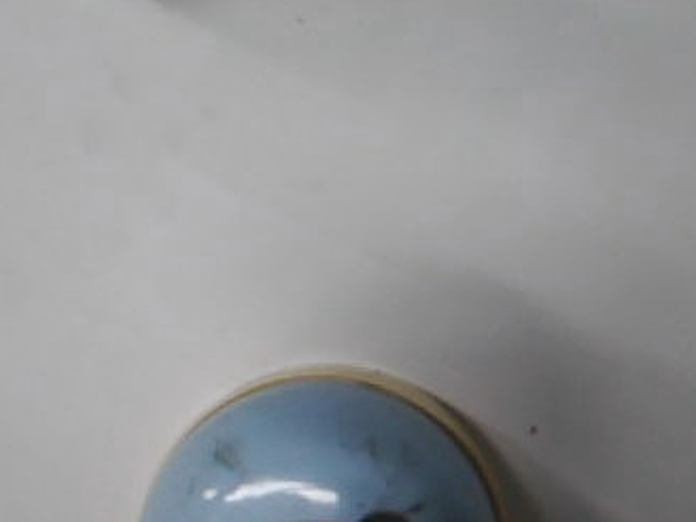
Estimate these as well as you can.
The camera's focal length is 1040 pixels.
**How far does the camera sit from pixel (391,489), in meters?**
Close to 0.151 m.

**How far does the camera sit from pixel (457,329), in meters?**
Close to 0.185 m.

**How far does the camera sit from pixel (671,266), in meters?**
Close to 0.183 m.

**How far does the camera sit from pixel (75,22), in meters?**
Close to 0.196 m.

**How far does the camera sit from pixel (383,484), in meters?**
Close to 0.151 m.

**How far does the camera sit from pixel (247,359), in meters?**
Close to 0.187 m.

